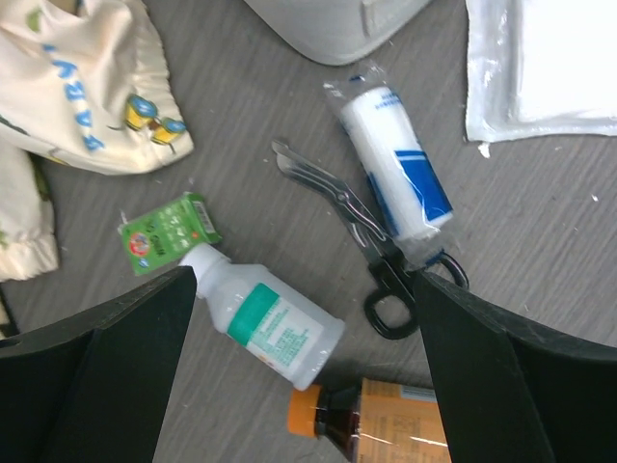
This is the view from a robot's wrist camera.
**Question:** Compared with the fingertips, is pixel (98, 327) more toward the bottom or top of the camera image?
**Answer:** Pixel (98, 327) is nearer the bottom of the camera image than the fingertips.

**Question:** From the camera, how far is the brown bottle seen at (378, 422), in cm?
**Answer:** That's 19.4 centimeters.

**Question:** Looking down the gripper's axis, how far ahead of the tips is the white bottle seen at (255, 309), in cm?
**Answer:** 1.5 centimeters or so.

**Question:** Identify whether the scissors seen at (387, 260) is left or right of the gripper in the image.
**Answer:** Right!

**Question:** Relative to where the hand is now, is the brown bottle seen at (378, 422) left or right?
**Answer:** Easy: right.

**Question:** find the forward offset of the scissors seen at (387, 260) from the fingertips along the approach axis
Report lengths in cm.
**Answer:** 4.9 centimeters ahead.

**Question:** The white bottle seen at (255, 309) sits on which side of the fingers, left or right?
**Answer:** Left, as far as I can tell.

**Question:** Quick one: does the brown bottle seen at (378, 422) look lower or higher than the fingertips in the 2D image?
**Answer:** In the 2D image, the brown bottle seen at (378, 422) appears lower than the fingertips.

